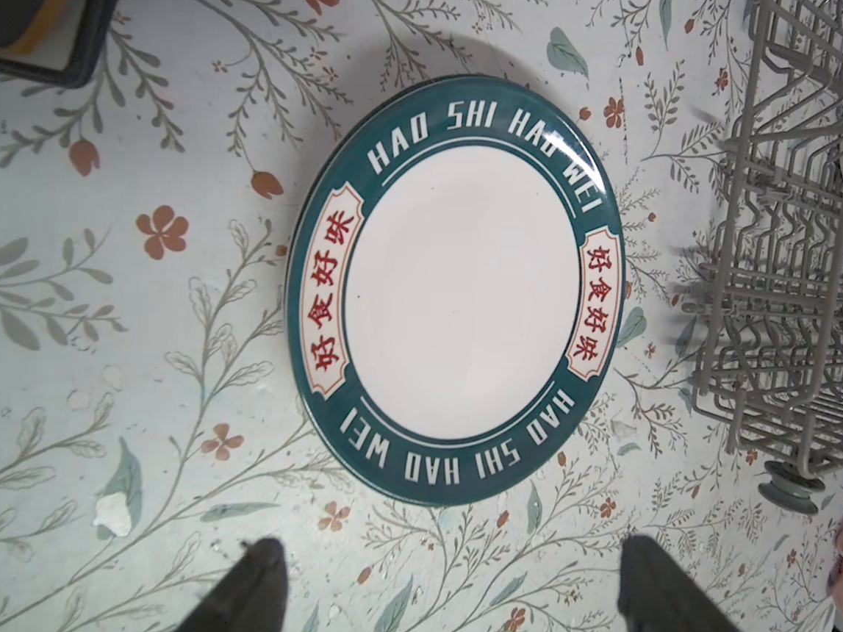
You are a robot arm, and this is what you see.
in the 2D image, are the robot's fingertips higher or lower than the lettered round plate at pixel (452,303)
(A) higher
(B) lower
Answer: (B) lower
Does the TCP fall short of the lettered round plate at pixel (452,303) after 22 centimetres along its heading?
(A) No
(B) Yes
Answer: (A) No
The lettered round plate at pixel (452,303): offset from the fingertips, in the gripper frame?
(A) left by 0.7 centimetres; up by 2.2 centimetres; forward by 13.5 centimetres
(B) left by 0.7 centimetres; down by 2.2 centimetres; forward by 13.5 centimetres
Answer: (B) left by 0.7 centimetres; down by 2.2 centimetres; forward by 13.5 centimetres
